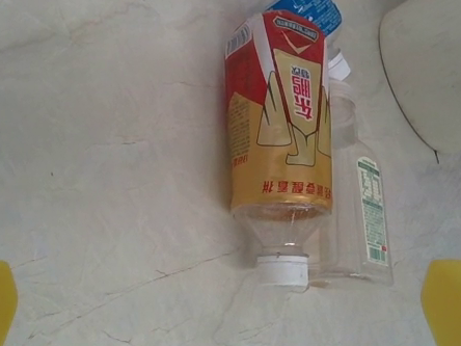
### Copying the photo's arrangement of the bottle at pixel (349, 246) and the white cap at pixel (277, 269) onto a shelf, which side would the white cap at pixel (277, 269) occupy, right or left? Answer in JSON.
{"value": "left"}

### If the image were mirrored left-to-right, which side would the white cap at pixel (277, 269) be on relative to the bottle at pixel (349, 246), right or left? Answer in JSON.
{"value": "right"}

